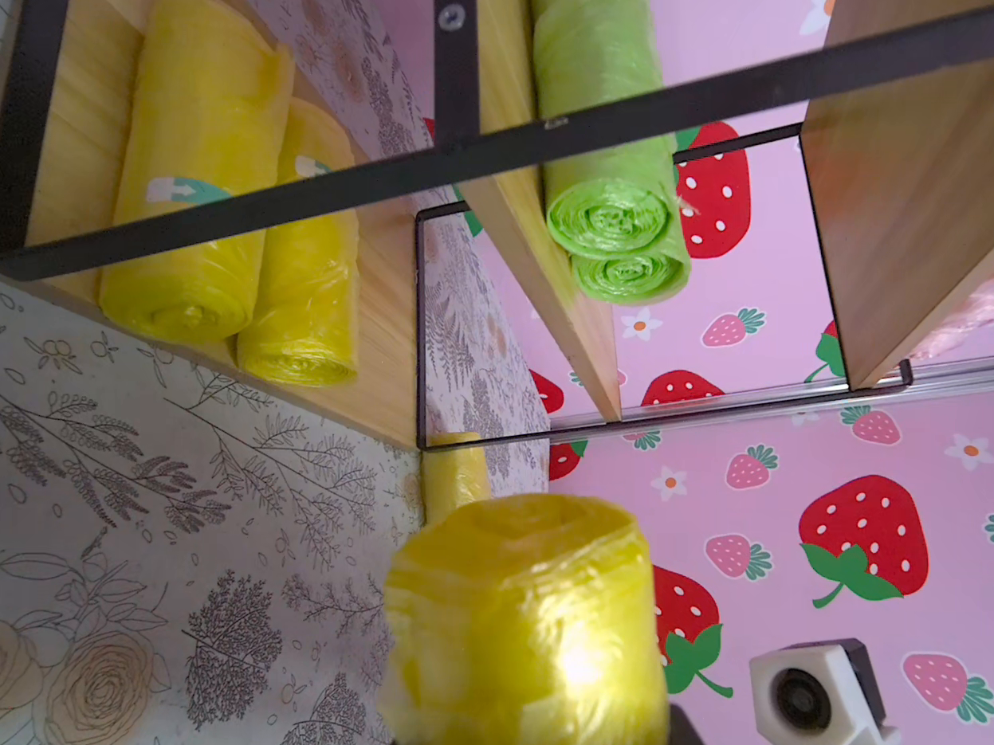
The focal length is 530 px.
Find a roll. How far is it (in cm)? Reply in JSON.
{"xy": [530, 668], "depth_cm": 6.7}
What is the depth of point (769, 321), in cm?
79.3
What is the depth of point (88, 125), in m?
0.201
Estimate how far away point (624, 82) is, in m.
0.189
